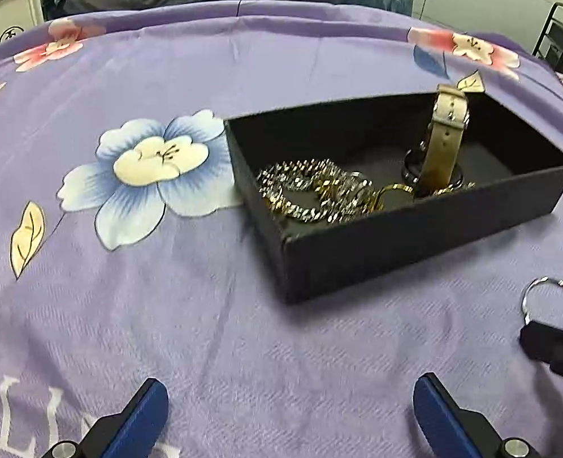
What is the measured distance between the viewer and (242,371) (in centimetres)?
12.3

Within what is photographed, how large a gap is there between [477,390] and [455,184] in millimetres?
124

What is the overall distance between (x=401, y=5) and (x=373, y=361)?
44.69 inches

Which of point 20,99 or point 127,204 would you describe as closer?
point 127,204

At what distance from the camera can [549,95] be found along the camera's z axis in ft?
1.053

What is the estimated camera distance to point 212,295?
0.483 ft

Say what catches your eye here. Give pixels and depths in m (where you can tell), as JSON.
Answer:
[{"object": "thin silver bangle", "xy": [533, 289]}, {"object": "black open box", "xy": [405, 236], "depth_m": 0.139}, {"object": "purple cloth", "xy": [179, 299], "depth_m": 0.145}, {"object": "tan strap", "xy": [447, 140], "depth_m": 0.162}]

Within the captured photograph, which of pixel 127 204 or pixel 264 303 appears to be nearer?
pixel 264 303

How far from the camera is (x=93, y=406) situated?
10.6 centimetres

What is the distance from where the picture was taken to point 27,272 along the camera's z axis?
0.153 metres

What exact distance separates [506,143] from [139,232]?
250 mm

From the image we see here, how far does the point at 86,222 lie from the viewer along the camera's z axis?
18.0 cm

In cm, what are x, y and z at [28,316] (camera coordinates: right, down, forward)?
(-12.5, 3.7, 13.4)

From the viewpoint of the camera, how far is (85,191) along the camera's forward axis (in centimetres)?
19.9

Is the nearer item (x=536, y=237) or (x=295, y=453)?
(x=295, y=453)

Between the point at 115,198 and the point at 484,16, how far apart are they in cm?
142.5

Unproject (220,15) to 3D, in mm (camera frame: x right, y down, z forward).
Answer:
(-85, -301, 413)

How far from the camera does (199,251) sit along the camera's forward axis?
0.165 metres
